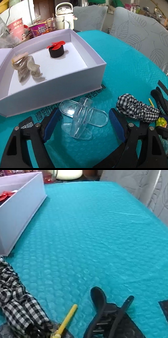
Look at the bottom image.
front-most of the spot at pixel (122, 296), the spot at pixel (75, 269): spot at pixel (122, 296)
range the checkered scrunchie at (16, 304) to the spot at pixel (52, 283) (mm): 53
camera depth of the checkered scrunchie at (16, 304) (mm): 125
